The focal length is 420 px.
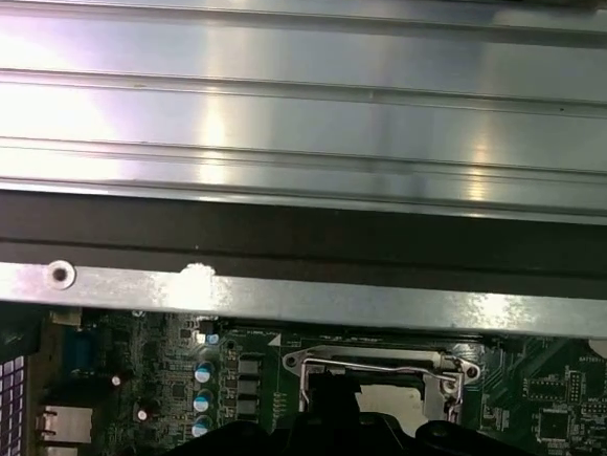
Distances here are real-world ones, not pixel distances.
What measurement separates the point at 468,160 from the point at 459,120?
0.079ft

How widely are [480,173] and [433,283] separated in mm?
197

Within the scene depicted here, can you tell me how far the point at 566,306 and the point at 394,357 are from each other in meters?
0.156

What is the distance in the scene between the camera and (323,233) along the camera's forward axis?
6.6 cm

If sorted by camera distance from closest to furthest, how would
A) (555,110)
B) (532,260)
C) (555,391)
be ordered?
(532,260) → (555,391) → (555,110)

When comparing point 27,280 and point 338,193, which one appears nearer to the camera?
point 27,280

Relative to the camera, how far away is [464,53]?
23.6 cm

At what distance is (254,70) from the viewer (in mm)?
239

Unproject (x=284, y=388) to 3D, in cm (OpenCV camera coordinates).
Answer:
(-1.0, 8.4, 21.6)

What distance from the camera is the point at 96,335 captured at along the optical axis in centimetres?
21.9

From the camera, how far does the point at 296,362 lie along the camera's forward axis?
21.6 cm

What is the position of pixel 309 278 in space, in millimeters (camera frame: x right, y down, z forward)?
(1, 8, 67)

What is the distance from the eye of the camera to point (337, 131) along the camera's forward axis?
0.241m

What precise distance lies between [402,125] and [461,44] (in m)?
0.057

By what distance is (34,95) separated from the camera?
23.4 cm

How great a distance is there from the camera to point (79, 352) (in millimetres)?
212

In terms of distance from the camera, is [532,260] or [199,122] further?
[199,122]

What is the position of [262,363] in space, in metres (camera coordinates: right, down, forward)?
(-0.022, 0.071, 0.216)

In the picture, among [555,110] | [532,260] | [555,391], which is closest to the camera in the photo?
[532,260]

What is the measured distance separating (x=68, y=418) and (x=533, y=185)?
0.273m

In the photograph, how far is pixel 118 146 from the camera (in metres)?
0.242

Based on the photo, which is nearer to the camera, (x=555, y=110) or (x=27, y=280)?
(x=27, y=280)
